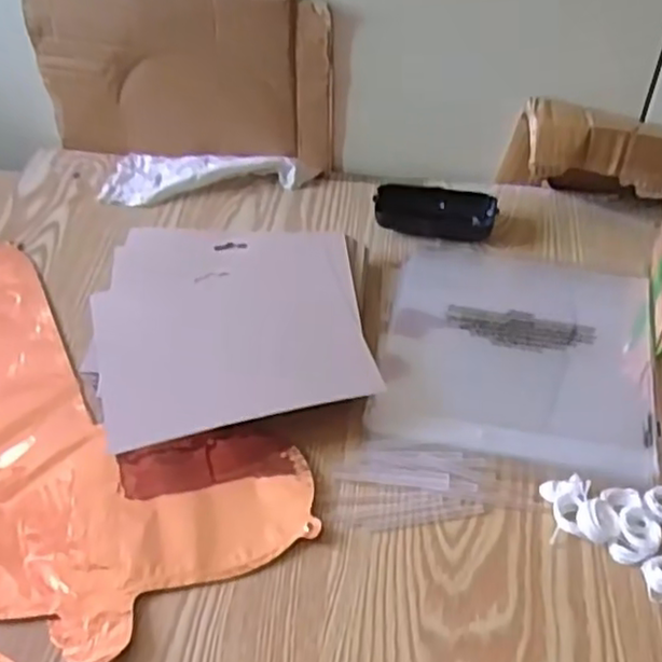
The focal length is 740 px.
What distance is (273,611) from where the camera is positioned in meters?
0.43

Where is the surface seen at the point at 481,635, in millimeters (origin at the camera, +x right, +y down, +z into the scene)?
(88, 178, 421)

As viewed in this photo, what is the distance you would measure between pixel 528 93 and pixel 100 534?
1.932 ft

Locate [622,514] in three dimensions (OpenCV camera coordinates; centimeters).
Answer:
(18.5, 11.7, 46.1)

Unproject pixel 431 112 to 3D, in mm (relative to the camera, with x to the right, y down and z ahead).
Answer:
(104, -224, 775)

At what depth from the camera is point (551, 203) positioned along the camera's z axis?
0.72 meters

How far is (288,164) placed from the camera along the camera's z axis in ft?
2.45

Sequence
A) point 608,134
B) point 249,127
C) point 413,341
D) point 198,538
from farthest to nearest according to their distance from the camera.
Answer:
1. point 249,127
2. point 608,134
3. point 413,341
4. point 198,538

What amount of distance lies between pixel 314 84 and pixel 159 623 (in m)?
0.50

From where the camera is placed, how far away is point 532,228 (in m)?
0.70

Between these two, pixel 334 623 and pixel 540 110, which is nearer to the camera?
pixel 334 623

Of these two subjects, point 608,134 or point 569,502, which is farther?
point 608,134

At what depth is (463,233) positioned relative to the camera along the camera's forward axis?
68.7 cm

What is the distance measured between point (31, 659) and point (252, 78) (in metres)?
0.53

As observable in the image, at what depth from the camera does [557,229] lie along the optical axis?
2.289ft

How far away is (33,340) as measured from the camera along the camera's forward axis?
600 millimetres

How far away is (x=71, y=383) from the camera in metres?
0.57

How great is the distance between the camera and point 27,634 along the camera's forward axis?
0.42 m

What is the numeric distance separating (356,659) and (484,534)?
0.381 ft

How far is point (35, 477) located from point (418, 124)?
0.51m

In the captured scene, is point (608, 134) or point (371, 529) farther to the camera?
point (608, 134)

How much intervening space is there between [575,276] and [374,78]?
286 millimetres

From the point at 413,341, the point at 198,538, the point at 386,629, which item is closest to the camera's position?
the point at 386,629
